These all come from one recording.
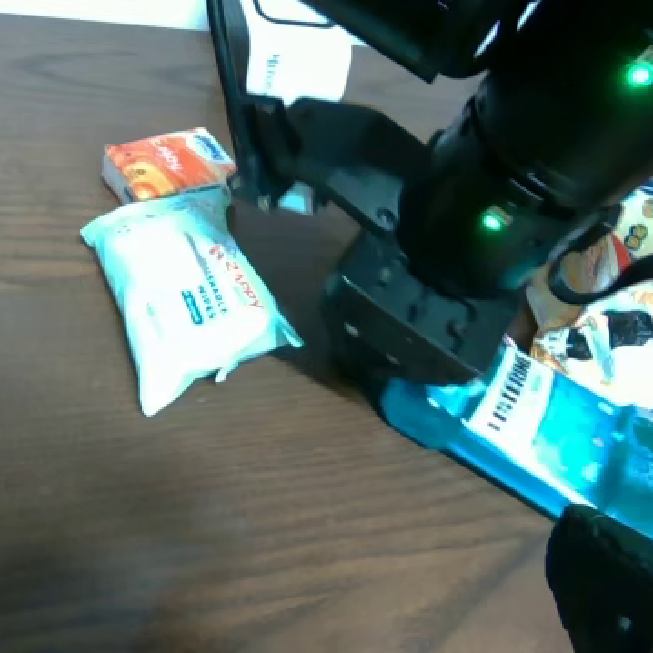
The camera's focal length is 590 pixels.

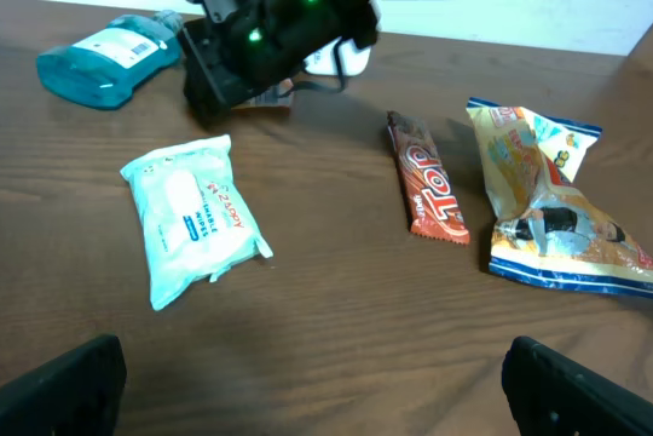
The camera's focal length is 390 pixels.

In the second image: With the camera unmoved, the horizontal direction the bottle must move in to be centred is right.
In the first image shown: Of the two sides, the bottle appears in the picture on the right.
